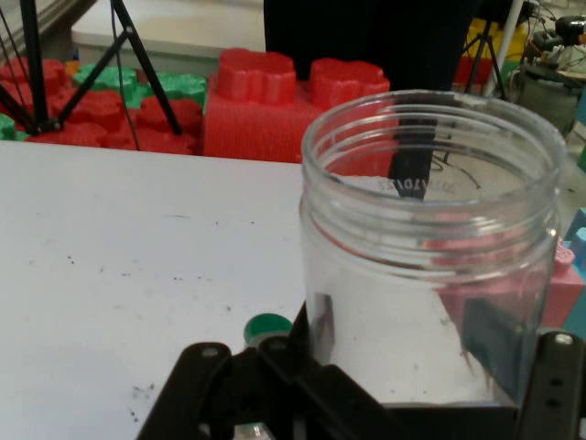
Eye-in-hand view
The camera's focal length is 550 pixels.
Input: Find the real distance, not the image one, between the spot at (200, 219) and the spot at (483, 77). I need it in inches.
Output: 100.8
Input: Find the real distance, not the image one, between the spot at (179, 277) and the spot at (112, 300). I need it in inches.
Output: 2.8
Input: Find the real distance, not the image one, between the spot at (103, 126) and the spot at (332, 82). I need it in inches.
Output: 17.2
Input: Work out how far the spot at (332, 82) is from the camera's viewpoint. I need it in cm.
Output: 84.7
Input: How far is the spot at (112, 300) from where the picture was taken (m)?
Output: 0.530
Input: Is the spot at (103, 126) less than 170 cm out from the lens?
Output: Yes
